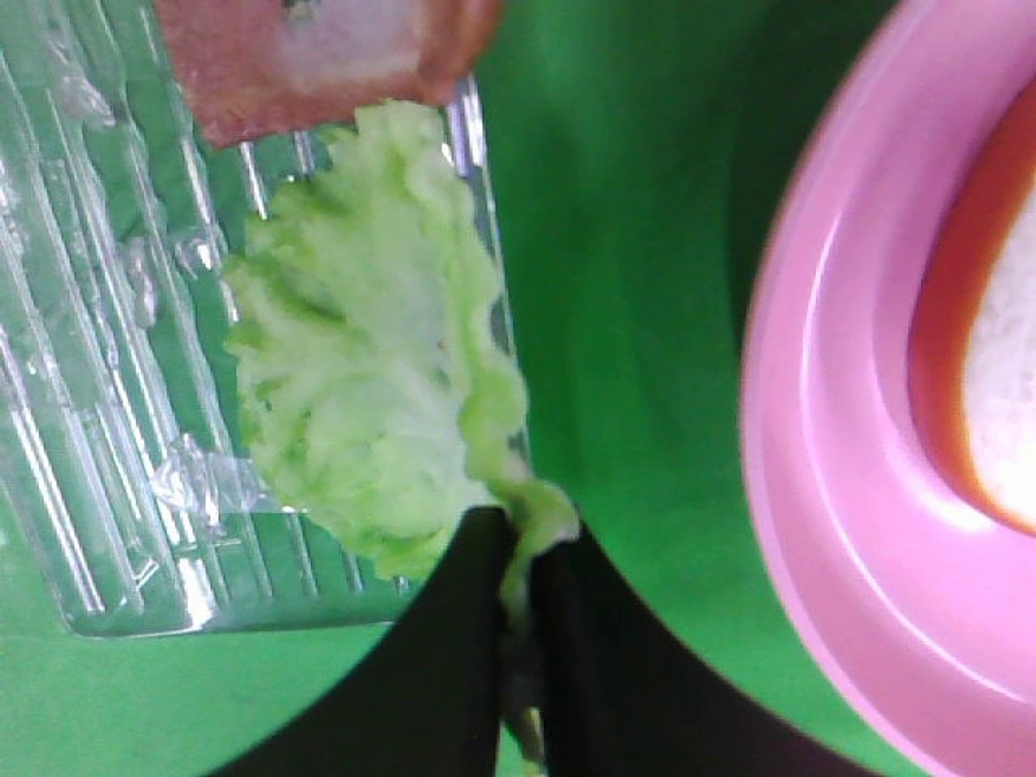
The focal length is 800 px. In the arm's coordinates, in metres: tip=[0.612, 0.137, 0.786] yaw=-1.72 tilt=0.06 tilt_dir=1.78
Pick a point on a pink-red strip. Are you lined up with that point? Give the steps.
Pink-red strip: pixel (309, 63)
Where the gripper would land: (523, 410)
Gap right in the picture ≈ -0.041 m
Gap up in the picture ≈ 0.069 m
Picture right, in the arm's axes = (cos(yaw), sin(yaw)) = (cos(-1.72), sin(-1.72)) = (-0.149, -0.989)
Picture up, in the arm's axes = (-sin(yaw), cos(yaw)) = (0.989, -0.149)
Move = gap right × picture right + gap up × picture up = -0.041 × (-0.149, -0.989) + 0.069 × (0.989, -0.149) = (0.074, 0.030) m
New position = tip + move = (0.612, 0.137) + (0.074, 0.030) = (0.686, 0.167) m
Length of the move = √(0.074² + 0.030²) = 0.080 m
Lined up (within 0.02 m)? 0.080 ≥ 0.02, so no
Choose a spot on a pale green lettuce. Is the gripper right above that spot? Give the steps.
Pale green lettuce: pixel (365, 365)
Where the gripper would land: (523, 410)
Gap right in the picture ≈ -0.031 m
Gap up in the picture ≈ 0.016 m
Picture right, in the arm's axes = (cos(yaw), sin(yaw)) = (cos(-1.72), sin(-1.72)) = (-0.149, -0.989)
Picture up, in the arm's axes = (-sin(yaw), cos(yaw)) = (0.989, -0.149)
Move = gap right × picture right + gap up × picture up = -0.031 × (-0.149, -0.989) + 0.016 × (0.989, -0.149) = (0.020, 0.028) m
New position = tip + move = (0.612, 0.137) + (0.020, 0.028) = (0.632, 0.165) m
Length of the move = √(0.020² + 0.028²) = 0.034 m
Lined up (within 0.02 m)? 0.034 ≥ 0.02, so no
